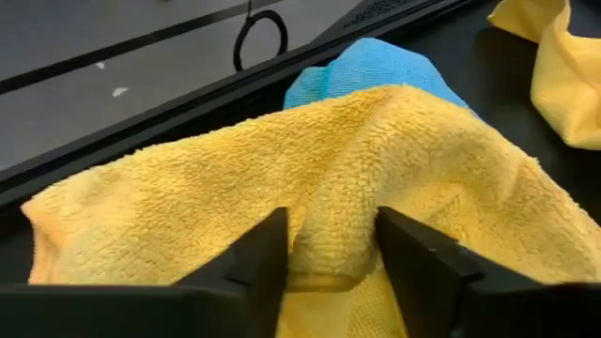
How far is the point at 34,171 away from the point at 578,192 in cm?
34.6

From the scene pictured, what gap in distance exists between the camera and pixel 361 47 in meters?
0.198

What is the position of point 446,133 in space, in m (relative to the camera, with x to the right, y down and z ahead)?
(0.054, -0.014, 0.114)

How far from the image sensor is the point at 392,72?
188 millimetres

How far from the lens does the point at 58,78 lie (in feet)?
4.076

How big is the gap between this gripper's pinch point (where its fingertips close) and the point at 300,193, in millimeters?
23

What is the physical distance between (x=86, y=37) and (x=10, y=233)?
1597 mm

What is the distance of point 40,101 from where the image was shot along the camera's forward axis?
3.886 ft

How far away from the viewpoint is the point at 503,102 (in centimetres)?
25.4

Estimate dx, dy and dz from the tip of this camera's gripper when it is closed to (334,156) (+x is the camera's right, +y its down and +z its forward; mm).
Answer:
(3, -26, 16)

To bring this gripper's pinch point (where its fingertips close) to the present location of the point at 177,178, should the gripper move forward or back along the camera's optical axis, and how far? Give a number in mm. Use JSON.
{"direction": "forward", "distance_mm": 21}

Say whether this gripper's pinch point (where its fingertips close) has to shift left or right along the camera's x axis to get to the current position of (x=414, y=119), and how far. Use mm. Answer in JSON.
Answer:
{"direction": "right", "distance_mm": 32}

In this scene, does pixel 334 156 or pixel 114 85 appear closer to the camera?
pixel 334 156

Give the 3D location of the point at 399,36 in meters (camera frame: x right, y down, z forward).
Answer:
(0.086, -0.121, 0.269)

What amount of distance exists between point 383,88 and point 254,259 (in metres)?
0.091

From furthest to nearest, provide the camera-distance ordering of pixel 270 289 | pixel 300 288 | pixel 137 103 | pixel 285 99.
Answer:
pixel 137 103 > pixel 285 99 > pixel 300 288 > pixel 270 289

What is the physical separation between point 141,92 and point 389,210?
139.9 cm

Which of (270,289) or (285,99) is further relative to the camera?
(285,99)

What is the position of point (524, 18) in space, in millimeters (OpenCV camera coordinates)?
(210, -146, 285)

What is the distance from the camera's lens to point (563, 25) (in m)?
0.239

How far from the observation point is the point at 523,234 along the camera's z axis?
0.123 m

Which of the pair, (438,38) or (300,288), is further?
(438,38)

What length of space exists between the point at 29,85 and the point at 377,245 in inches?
63.64

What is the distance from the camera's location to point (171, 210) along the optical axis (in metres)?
0.129

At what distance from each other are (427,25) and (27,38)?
5.702ft

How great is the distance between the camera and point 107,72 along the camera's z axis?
128.8 cm

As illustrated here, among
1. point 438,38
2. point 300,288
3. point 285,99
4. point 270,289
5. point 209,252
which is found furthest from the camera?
point 438,38
